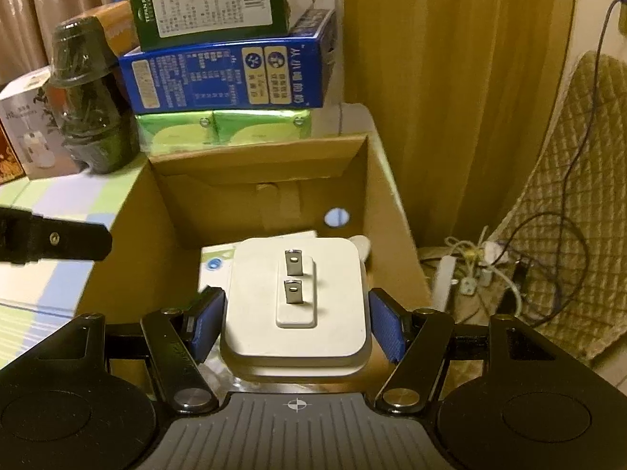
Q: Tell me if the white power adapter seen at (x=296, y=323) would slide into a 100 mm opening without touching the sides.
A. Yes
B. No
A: A.
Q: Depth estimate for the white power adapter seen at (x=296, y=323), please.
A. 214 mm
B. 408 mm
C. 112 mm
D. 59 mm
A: C.
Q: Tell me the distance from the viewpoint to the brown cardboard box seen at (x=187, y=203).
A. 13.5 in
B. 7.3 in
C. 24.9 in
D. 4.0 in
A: A.
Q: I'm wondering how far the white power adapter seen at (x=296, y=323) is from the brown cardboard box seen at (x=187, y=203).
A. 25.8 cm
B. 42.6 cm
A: A.
